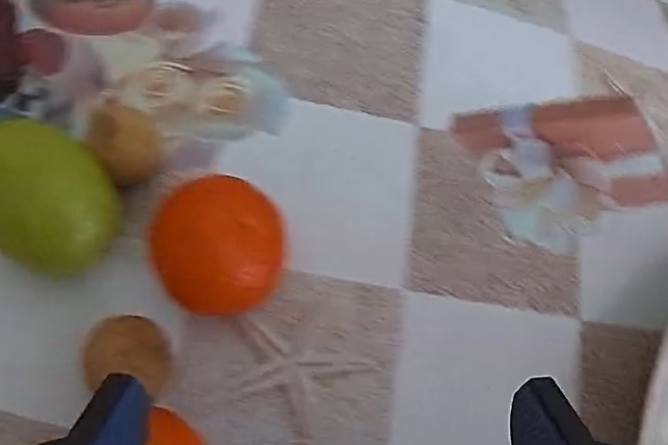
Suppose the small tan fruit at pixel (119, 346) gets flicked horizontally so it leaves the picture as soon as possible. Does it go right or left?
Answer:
Left.
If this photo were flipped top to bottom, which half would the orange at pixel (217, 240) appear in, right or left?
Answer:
Left.
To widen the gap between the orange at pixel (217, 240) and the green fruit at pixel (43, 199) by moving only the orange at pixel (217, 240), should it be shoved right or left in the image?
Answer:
Right.
